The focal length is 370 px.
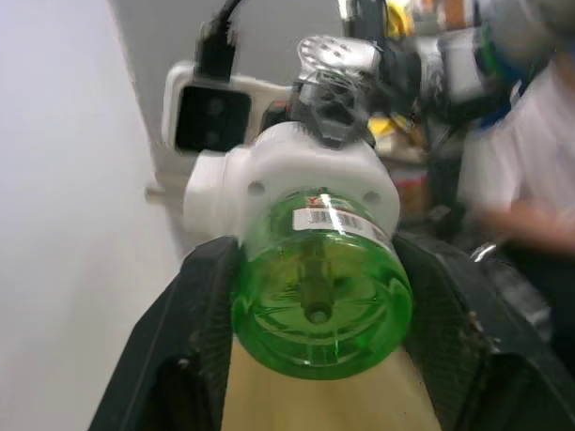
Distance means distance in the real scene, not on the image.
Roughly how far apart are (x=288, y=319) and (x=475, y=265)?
0.138 feet

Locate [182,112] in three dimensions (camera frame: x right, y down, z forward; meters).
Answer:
(-0.055, -0.054, 0.192)

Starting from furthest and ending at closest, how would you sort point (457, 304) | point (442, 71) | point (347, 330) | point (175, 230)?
1. point (175, 230)
2. point (442, 71)
3. point (347, 330)
4. point (457, 304)

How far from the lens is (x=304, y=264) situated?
0.289 feet

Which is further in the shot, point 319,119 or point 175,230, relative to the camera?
point 175,230

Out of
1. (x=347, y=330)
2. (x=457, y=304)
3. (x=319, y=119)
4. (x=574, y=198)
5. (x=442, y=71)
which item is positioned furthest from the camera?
(x=574, y=198)

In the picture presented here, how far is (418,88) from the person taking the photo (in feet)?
0.900

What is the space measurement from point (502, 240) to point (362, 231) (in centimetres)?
102.7

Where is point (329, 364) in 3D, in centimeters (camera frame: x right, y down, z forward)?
(1.0, 3.6, 8.8)

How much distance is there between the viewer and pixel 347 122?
0.113m

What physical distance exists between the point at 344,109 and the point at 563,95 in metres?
0.974

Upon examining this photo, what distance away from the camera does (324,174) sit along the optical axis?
10.3 centimetres

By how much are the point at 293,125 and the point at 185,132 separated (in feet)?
0.314

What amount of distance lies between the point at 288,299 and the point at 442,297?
0.035 meters

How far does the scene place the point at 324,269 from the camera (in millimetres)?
88

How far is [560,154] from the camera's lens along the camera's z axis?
87.6cm

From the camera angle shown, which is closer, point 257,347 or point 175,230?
point 257,347

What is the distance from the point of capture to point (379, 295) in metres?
0.081

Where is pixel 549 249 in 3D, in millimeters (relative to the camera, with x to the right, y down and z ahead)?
(642, 83, 894)

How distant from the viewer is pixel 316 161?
10.2 centimetres

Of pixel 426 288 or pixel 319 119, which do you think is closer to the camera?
pixel 426 288

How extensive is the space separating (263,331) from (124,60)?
0.604 meters

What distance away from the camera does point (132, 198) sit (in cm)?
47.6
